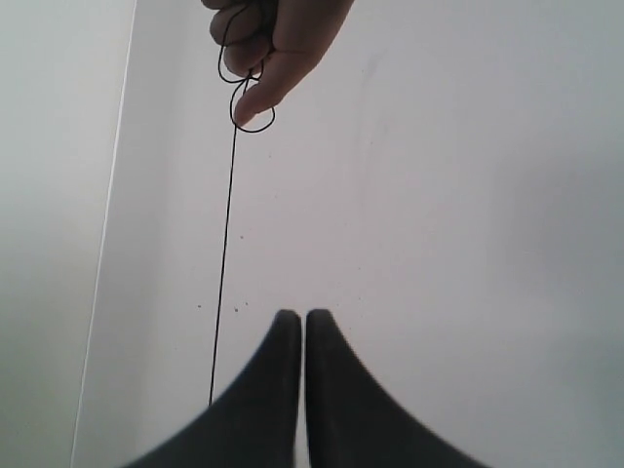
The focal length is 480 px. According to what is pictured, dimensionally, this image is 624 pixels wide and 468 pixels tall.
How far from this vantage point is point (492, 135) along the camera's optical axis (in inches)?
27.24

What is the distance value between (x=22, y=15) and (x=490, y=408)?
1097 millimetres

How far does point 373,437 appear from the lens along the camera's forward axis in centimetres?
6.6

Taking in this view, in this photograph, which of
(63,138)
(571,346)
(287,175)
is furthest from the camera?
(63,138)

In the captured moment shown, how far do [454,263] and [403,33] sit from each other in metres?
0.390

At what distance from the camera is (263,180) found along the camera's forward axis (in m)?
0.887

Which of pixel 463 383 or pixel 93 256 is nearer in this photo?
pixel 463 383

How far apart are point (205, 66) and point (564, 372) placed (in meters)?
0.847

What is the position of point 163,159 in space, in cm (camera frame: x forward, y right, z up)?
(103.6, -31.7, 11.6)

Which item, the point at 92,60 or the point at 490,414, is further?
the point at 92,60

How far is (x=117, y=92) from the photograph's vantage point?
3.697ft

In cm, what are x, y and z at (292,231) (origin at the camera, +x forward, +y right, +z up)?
(83.3, -3.3, -3.2)

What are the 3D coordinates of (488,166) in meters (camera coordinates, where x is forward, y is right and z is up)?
(0.683, 0.252, 0.066)

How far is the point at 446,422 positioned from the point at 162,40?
0.961 metres

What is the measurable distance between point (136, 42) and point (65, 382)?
30.71 inches

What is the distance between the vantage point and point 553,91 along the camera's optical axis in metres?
0.663

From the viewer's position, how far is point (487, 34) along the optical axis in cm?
72.9

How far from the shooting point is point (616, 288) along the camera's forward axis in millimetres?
574

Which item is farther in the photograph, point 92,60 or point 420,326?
point 92,60

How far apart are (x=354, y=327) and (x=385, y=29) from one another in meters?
0.494

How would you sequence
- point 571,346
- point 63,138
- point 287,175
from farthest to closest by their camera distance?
1. point 63,138
2. point 287,175
3. point 571,346

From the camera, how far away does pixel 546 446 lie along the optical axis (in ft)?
1.890

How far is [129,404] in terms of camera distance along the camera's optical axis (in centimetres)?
97.5
